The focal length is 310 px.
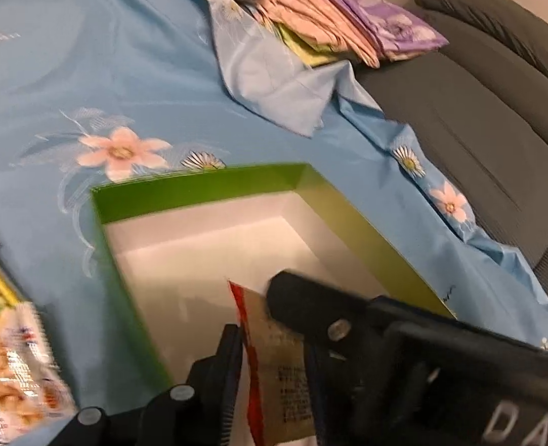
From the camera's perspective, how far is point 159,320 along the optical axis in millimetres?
195

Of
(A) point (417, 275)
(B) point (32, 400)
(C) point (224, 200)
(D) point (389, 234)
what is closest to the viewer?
(B) point (32, 400)

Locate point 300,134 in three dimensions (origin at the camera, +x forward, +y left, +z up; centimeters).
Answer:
(54.5, -4.7, 16.1)

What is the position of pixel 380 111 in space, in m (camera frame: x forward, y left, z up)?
(0.594, -0.219, 0.236)

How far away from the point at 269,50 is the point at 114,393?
0.578 meters

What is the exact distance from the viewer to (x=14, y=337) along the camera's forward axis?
0.379 ft

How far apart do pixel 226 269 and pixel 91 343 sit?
0.123 metres

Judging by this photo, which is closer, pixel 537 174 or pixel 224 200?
pixel 224 200

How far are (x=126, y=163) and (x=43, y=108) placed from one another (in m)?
0.184

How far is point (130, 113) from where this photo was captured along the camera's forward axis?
1.230ft

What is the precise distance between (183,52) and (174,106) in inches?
4.84

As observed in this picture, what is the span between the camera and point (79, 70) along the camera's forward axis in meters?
0.367

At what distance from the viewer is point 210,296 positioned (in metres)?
0.225

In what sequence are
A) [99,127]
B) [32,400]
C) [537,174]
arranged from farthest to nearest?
1. [537,174]
2. [99,127]
3. [32,400]

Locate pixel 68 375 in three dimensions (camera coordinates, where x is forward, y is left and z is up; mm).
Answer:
(142, 127, -89)

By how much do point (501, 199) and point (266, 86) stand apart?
520 mm

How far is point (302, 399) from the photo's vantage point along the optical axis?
11.1 centimetres

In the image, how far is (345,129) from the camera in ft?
1.925

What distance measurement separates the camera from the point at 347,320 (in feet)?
0.257

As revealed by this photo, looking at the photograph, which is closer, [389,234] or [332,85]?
[389,234]

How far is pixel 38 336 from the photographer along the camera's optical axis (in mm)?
128

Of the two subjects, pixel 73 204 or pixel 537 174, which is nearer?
pixel 73 204

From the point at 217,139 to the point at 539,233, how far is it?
674 millimetres
